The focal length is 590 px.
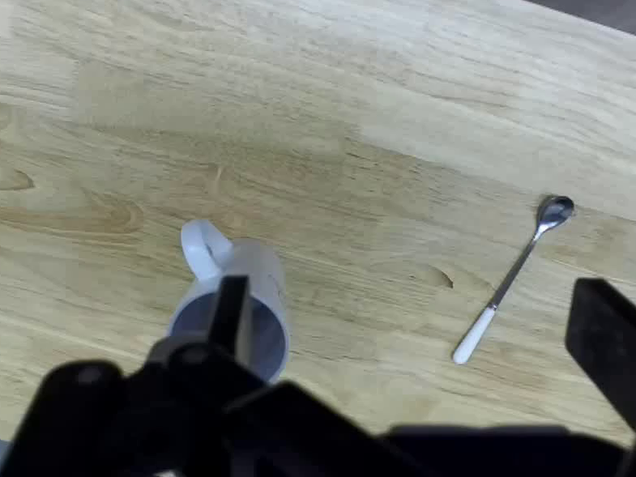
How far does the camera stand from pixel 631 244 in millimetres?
523

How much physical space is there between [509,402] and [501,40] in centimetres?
33.1

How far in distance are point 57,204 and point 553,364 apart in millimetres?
470

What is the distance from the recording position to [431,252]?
1.717ft

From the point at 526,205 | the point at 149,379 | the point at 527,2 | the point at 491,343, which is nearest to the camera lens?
the point at 149,379

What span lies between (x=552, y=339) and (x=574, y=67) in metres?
0.241

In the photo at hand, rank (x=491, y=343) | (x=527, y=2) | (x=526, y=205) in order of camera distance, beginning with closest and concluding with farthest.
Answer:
(x=527, y=2) → (x=526, y=205) → (x=491, y=343)

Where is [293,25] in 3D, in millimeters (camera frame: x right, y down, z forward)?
(-19, -166, 459)

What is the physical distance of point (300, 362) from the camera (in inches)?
21.93

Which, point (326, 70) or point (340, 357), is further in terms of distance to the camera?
point (340, 357)

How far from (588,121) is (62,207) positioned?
0.444 meters

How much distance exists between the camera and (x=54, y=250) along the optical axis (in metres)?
0.516

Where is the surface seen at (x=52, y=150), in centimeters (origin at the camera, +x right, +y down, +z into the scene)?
(-22.1, -7.4, 48.8)

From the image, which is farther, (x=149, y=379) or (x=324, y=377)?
(x=324, y=377)

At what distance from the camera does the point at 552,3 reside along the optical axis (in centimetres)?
121.0

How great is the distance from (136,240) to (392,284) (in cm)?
22.9

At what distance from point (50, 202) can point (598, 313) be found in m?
0.465

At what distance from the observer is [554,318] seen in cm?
54.6

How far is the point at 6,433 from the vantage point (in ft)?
1.898

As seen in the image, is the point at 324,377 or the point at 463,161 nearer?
the point at 463,161

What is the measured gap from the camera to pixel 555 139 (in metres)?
0.492

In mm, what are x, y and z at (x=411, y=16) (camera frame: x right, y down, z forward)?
(72, -172, 459)

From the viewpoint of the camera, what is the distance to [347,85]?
1.558 ft
